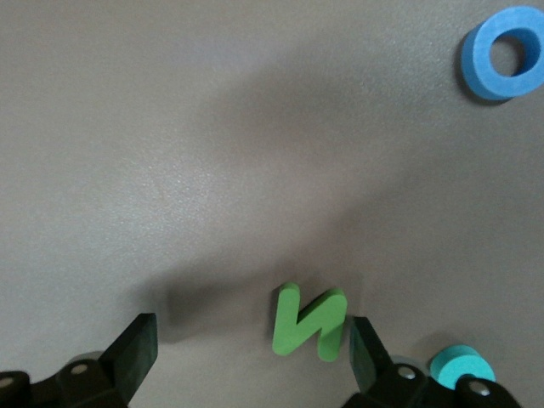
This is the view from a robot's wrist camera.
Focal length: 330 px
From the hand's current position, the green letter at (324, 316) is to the right.
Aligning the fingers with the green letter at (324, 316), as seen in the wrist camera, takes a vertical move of 1.6 cm up.
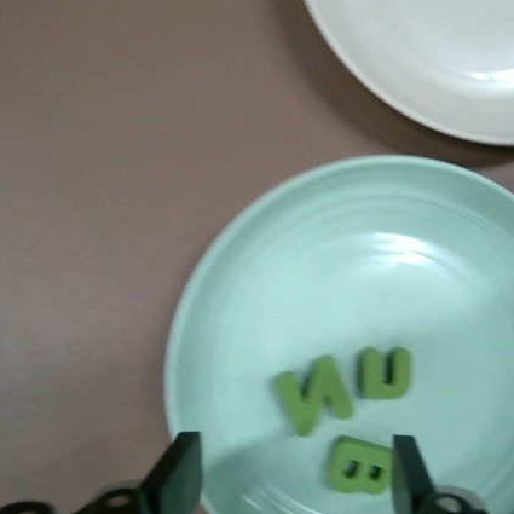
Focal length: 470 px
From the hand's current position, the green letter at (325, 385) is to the right.
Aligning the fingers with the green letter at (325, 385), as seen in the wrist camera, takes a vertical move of 1.3 cm up.
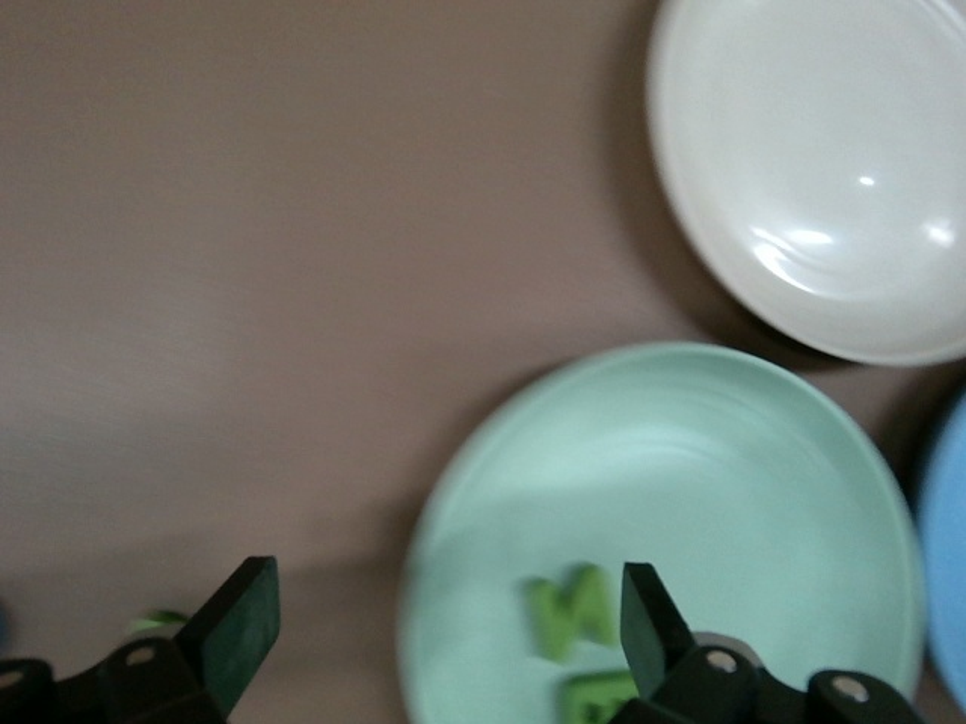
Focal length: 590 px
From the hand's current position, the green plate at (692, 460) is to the right.
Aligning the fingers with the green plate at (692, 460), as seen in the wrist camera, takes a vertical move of 1.9 cm up.
